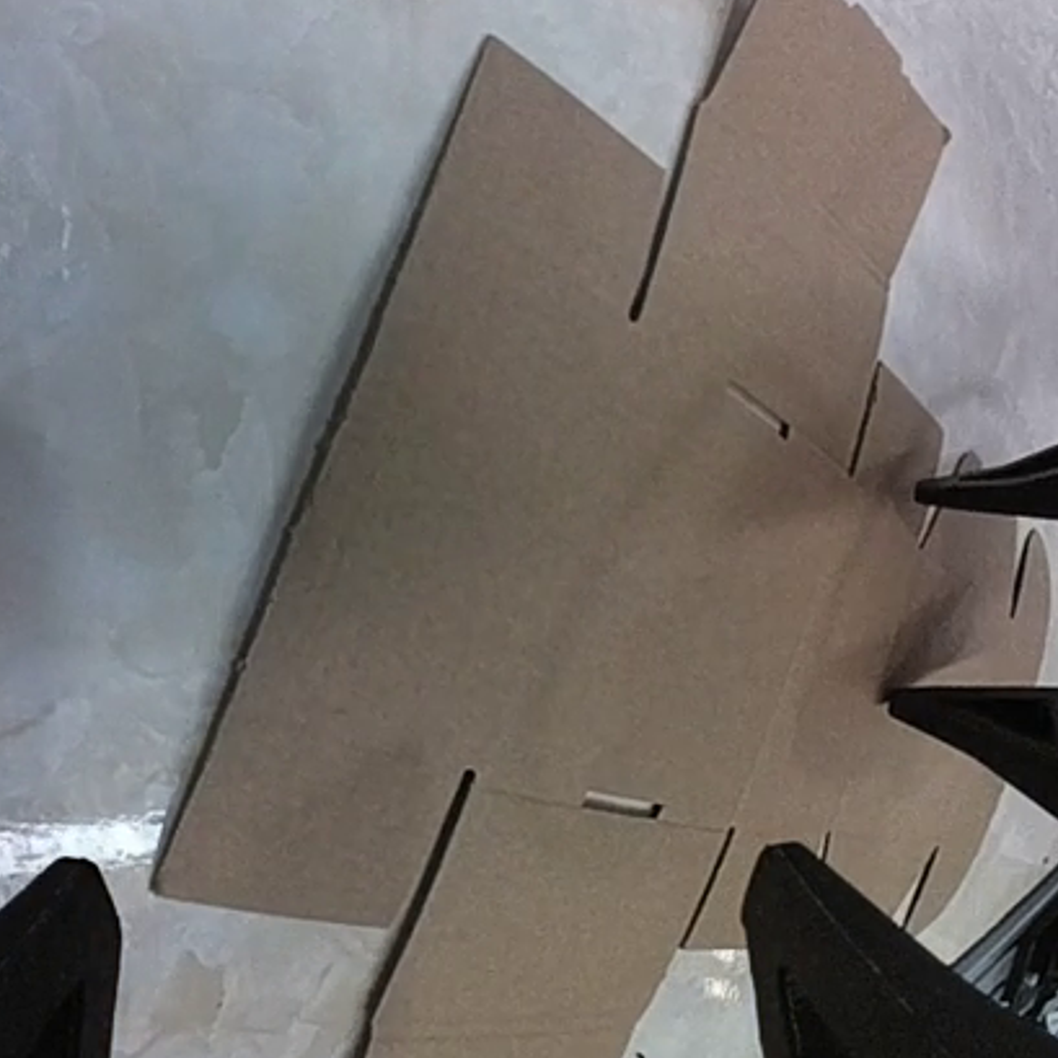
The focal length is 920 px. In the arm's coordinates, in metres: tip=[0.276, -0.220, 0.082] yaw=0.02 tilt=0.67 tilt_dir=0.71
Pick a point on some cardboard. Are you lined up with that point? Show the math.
Cardboard: at (606, 578)
Going straight down, the gripper lands at: (206, 719)
Offset right in the image ≈ 0.095 m
Offset up in the image ≈ 0.015 m
Image right, in the arm's axes = (cos(yaw), sin(yaw)) = (cos(0.02), sin(0.02)) = (1.000, 0.020)
Image up, in the arm's axes = (-sin(yaw), cos(yaw)) = (-0.020, 1.000)
Move = offset right × image right + offset up × image up = 0.095 × (1.000, 0.020) + 0.015 × (-0.020, 1.000) = (0.095, 0.017) m
Goal = tip + move = (0.276, -0.220) + (0.095, 0.017) = (0.371, -0.203) m
Distance to move = √(0.095² + 0.017²) = 0.097 m
Lined up (within 0.02 m)? 0.097 ≥ 0.02, so no
